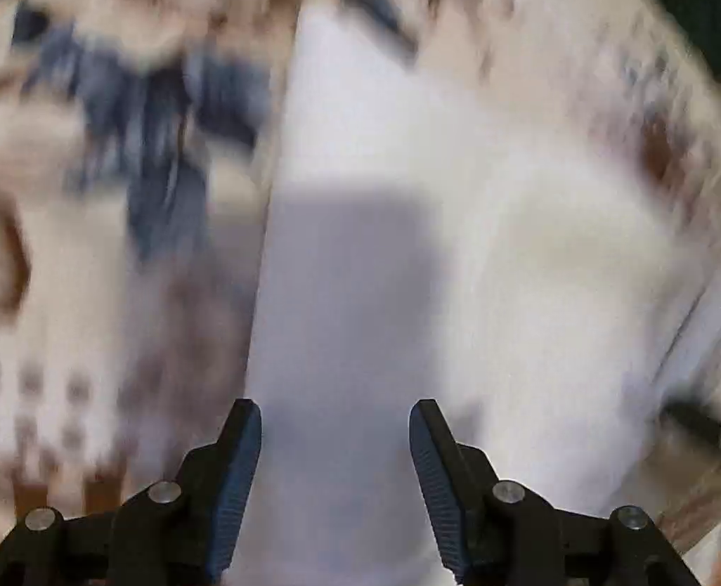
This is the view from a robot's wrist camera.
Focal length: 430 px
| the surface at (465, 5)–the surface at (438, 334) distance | 20.3 cm |
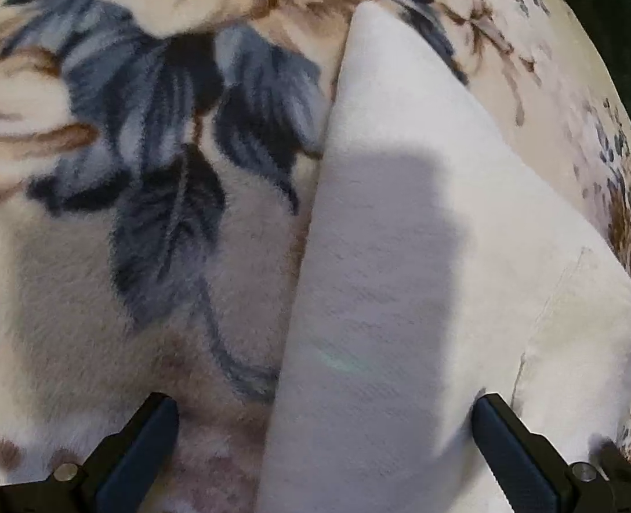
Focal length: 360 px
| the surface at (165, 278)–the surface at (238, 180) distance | 3.2 cm |
